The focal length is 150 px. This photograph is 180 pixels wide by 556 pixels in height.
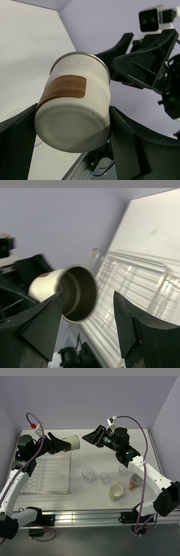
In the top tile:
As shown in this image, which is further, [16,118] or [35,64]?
[35,64]

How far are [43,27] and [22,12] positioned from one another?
0.107m

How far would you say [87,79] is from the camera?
0.418 feet

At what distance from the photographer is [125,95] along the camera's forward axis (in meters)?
0.857

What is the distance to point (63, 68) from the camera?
0.141 metres

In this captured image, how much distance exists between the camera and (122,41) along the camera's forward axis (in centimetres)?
28.6

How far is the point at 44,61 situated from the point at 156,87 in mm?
465

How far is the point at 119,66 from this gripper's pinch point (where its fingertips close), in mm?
91

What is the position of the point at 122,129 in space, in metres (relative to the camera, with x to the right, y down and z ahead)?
(0.022, 0.027, 0.103)

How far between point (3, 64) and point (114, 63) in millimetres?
414

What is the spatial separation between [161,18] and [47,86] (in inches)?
9.96

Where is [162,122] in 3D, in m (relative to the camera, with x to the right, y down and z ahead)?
(0.390, 0.173, 0.812)

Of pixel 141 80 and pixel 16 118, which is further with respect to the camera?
pixel 141 80

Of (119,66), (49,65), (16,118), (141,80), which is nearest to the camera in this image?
(16,118)

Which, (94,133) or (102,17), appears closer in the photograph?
(94,133)

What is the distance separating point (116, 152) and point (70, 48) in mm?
762

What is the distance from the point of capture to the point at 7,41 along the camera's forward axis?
499mm

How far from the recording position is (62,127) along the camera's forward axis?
11.2cm

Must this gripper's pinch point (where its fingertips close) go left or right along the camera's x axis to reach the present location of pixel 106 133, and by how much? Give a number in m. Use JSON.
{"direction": "right", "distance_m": 0.029}

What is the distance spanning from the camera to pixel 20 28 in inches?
22.39

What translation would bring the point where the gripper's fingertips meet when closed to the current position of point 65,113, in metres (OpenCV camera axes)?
(-0.002, -0.001, -0.043)

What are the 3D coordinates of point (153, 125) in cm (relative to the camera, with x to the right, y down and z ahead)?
(35.3, 20.1, 84.2)

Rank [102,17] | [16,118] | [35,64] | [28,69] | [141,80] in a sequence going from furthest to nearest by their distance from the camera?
[102,17] → [35,64] → [28,69] → [141,80] → [16,118]

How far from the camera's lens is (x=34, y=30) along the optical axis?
628 millimetres

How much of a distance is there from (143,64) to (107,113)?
13.6 centimetres

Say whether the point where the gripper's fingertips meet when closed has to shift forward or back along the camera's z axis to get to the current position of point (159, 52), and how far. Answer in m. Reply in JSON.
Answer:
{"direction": "forward", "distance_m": 0.079}

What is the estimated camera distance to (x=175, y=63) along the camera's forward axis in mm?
294
